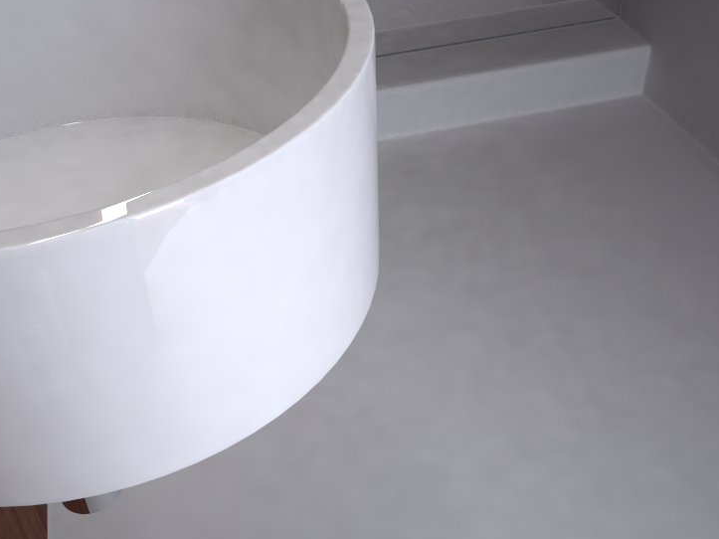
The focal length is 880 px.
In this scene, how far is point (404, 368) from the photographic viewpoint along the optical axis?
59.5 inches

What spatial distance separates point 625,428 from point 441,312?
15.3 inches

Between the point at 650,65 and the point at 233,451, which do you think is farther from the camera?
the point at 650,65

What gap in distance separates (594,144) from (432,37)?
47 cm

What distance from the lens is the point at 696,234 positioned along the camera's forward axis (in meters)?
1.78

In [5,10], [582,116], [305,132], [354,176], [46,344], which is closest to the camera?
[46,344]

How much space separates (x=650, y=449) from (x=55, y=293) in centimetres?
117

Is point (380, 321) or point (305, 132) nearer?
point (305, 132)

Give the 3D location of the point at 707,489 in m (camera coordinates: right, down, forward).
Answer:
(0.51, 0.32, 1.30)

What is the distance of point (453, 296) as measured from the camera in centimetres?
165

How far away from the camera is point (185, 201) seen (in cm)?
38

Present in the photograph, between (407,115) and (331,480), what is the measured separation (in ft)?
3.38

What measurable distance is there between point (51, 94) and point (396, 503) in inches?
31.8

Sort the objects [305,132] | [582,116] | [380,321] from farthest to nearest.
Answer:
[582,116]
[380,321]
[305,132]

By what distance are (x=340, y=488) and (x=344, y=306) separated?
2.80 ft

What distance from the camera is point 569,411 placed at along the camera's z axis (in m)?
1.43

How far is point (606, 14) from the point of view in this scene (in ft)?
7.41

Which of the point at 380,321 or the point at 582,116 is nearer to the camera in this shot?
the point at 380,321

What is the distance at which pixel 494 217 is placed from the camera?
1847 mm

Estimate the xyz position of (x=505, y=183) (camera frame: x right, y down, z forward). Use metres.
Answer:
(0.32, -0.19, 1.94)

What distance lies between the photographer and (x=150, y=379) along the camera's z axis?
43cm

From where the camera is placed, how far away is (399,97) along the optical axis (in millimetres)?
2055

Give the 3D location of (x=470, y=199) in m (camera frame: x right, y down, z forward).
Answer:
(0.24, -0.15, 1.90)
